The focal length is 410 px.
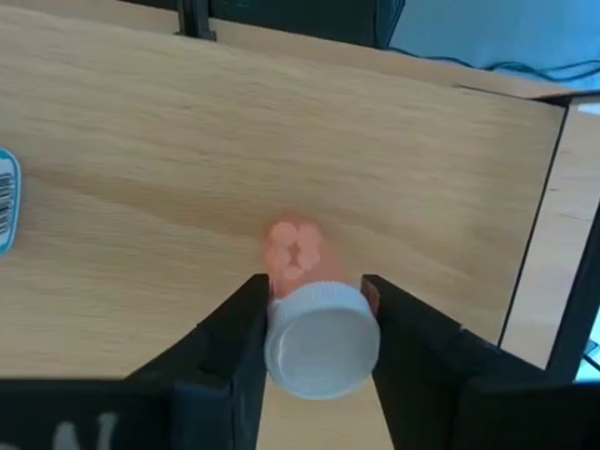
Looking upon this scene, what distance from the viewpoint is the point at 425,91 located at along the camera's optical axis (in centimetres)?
13.9

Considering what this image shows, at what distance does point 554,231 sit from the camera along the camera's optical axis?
5.81 inches

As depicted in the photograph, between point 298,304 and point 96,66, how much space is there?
98 millimetres

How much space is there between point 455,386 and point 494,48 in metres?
1.212

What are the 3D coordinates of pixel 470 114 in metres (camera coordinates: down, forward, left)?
(-0.038, 0.142, -0.059)

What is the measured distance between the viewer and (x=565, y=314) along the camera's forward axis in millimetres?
132

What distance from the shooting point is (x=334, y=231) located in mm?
144

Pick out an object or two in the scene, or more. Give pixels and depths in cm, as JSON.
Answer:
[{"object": "pinkish-red bottle", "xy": [295, 254], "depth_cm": 13.2}]

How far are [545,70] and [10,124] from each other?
1.281 meters

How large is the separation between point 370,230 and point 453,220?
3.1 centimetres

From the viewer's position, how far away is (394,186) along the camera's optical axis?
144 mm

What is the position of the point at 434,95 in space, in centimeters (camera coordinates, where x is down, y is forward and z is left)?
(-4.4, 13.9, -4.6)

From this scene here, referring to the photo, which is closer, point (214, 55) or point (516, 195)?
point (214, 55)

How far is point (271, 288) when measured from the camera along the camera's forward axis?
9.5 cm

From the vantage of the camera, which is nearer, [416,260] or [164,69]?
[164,69]

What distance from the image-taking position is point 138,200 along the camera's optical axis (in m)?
0.132

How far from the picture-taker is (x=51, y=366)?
0.141 meters
